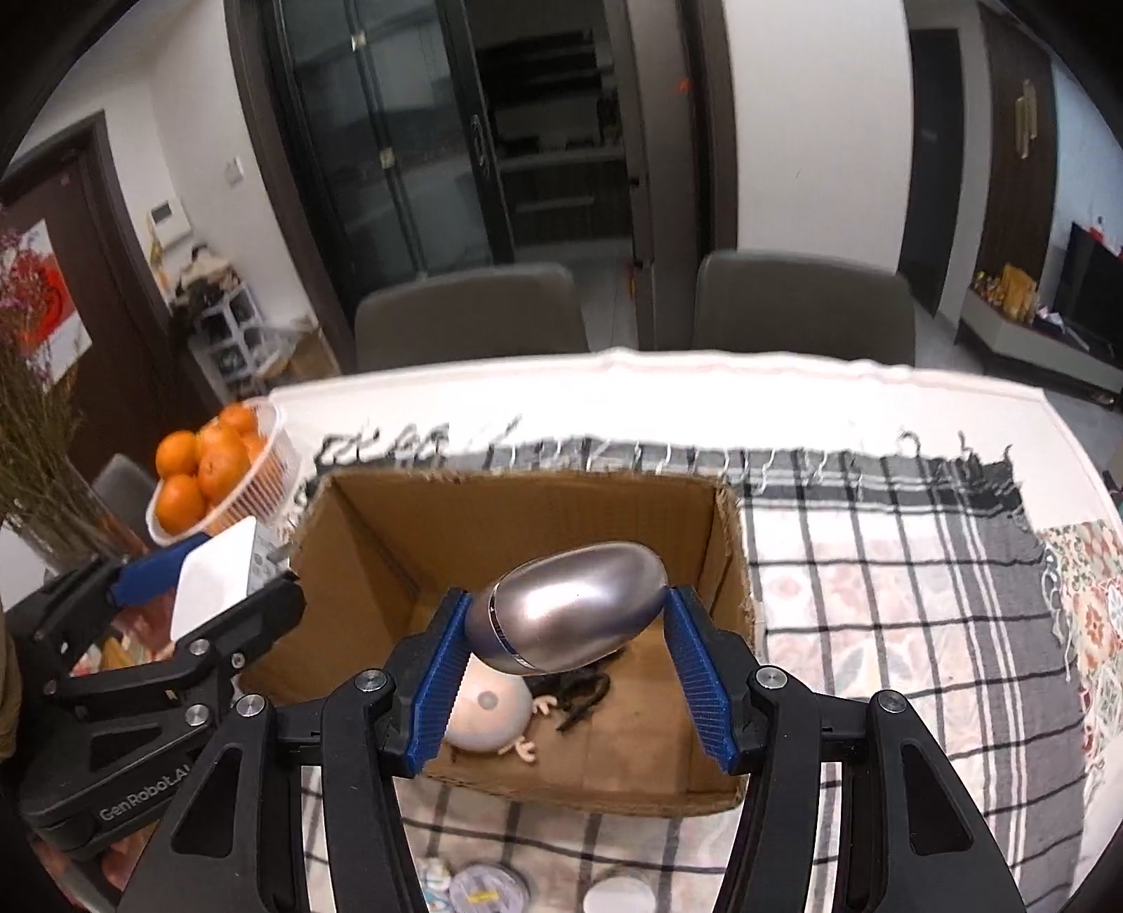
Which side should I shove the cardboard box located at <384, 543> from, left or right, so it slides out of the frame across the more distant side edge?
left

Suppose two copies of the cardboard box located at <384, 543> slid sideways at the same speed in opposite directions. Which way, left or right, is the one that exits the photo last going?
right

Would a gripper starting at the left edge of the image have less or more risk of hitting the checked cloth located at <895, 572> than one at the right edge?
less

Sorting detections by x descending, would the checked cloth located at <895, 572> come after or before an object sitting exactly at the image centre?
before

